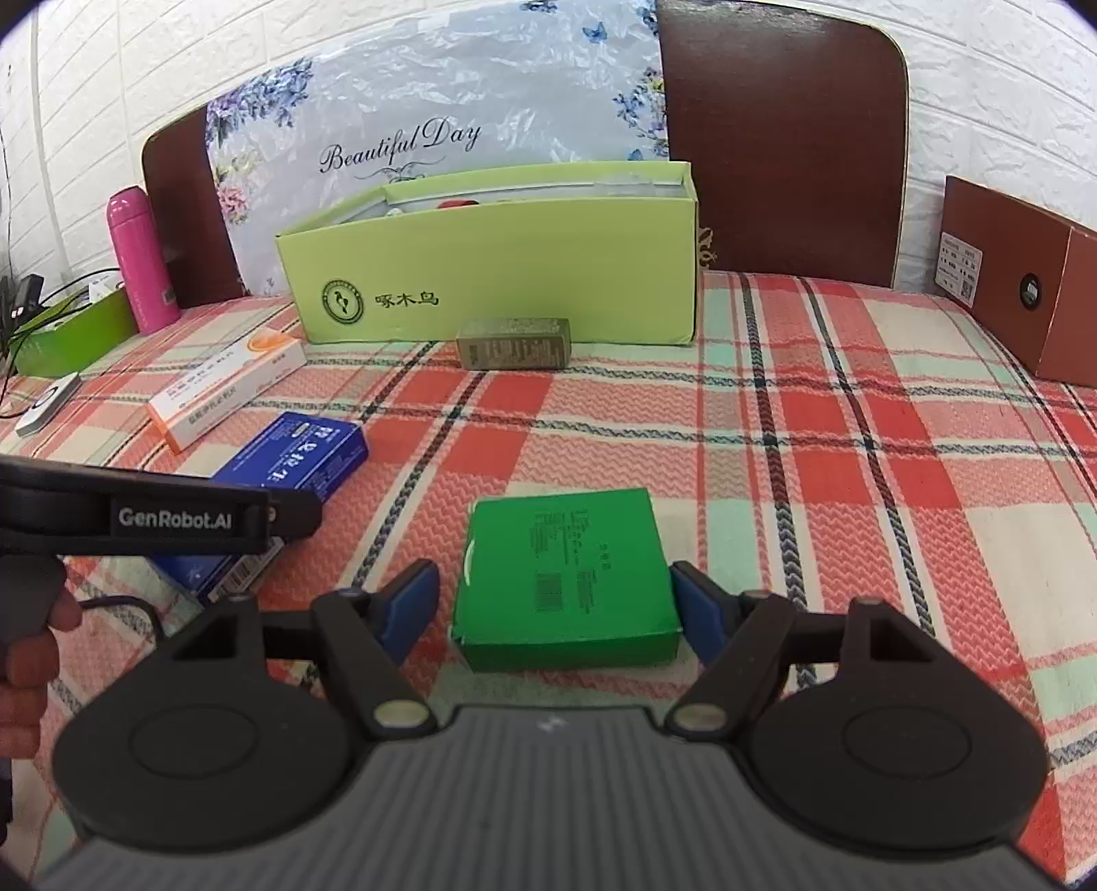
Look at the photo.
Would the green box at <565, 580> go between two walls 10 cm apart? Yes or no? Yes
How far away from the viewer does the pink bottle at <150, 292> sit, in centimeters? 47.2 cm, roughly.
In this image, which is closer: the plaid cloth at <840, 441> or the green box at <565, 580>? The green box.
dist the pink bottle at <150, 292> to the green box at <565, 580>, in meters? Around 0.649 m, point to point.
